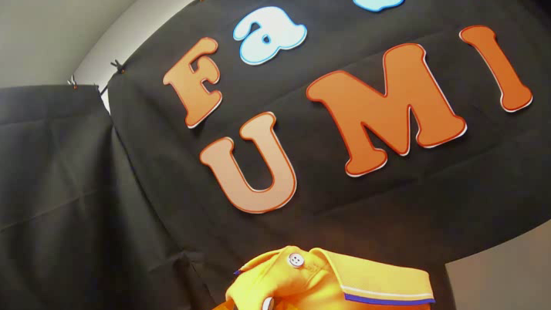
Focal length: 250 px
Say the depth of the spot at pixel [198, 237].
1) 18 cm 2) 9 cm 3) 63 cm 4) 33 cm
3)

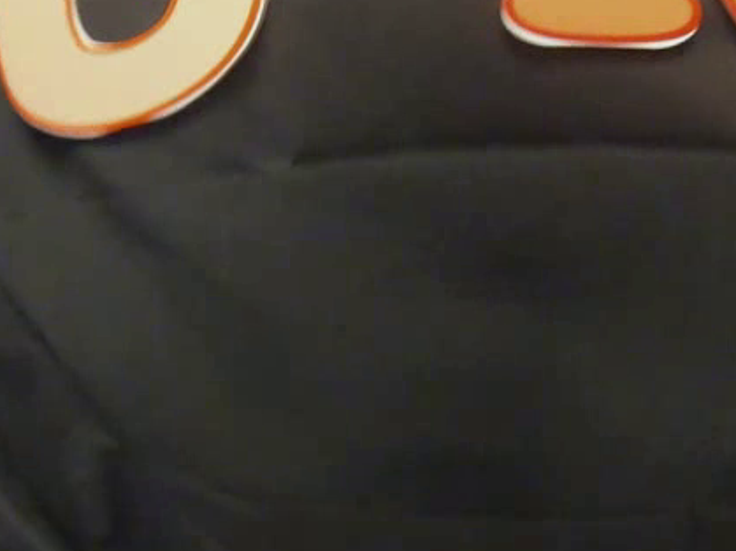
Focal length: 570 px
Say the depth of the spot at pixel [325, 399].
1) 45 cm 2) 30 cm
1)

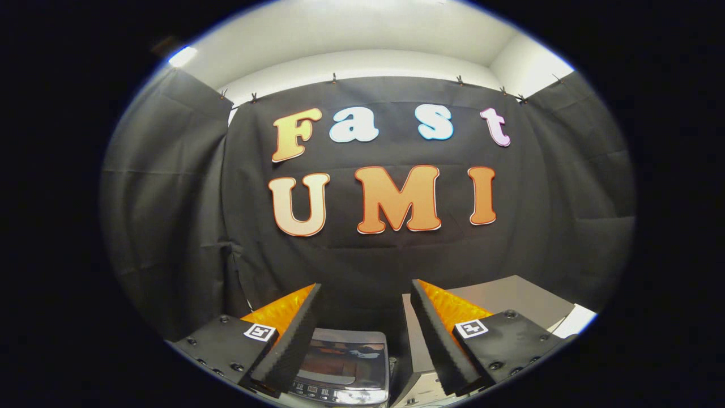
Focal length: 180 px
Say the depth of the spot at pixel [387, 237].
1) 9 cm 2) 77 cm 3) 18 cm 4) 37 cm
2)

